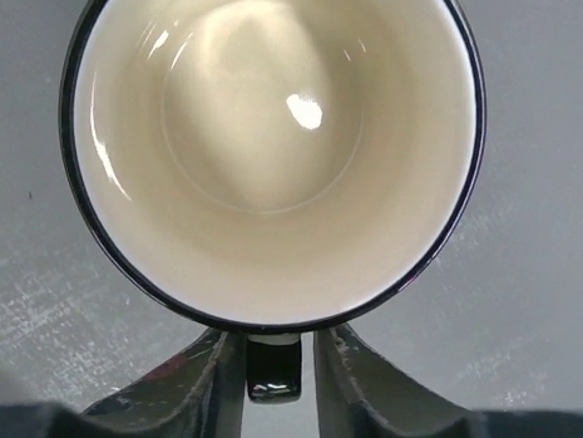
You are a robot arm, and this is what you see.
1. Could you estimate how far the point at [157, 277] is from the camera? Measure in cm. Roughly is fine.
Roughly 11 cm.
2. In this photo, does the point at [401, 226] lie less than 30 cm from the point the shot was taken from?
Yes.
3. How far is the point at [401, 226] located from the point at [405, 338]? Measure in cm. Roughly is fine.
roughly 11 cm
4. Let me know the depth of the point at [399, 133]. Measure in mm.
139 mm from the camera.
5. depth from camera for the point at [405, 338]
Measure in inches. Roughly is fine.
9 in from the camera.
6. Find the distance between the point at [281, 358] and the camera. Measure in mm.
That's 133 mm.
